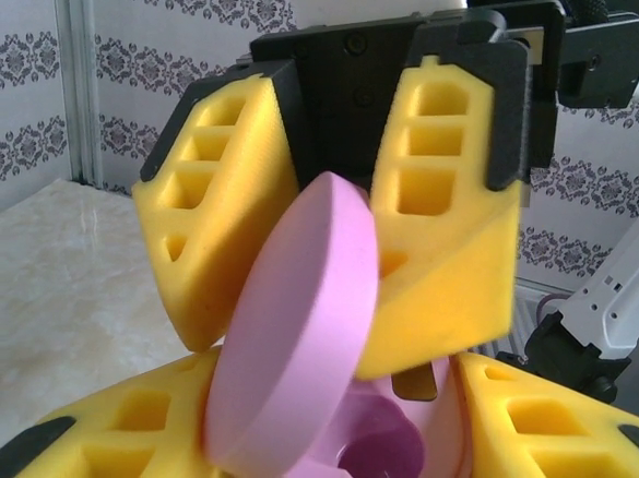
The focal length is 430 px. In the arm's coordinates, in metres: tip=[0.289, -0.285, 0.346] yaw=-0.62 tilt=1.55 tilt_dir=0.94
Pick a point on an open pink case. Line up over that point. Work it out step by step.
Open pink case: at (383, 452)
Where the gripper would land: (345, 376)
Error right in the picture ≈ 0.008 m
Error up in the picture ≈ -0.016 m
Picture right, in the arm's axes = (cos(yaw), sin(yaw)) = (cos(-0.62), sin(-0.62)) = (0.814, -0.581)
Picture up, in the arm's axes = (-sin(yaw), cos(yaw)) = (0.581, 0.814)
Move = error right × picture right + error up × picture up = 0.008 × (0.814, -0.581) + (-0.016) × (0.581, 0.814) = (-0.003, -0.018) m
New position = tip + move = (0.289, -0.285) + (-0.003, -0.018) = (0.286, -0.303) m
Length of the move = √((-0.003)² + (-0.018)²) = 0.018 m
Already lined up (within 0.02 m)? 0.018 < 0.02, so yes
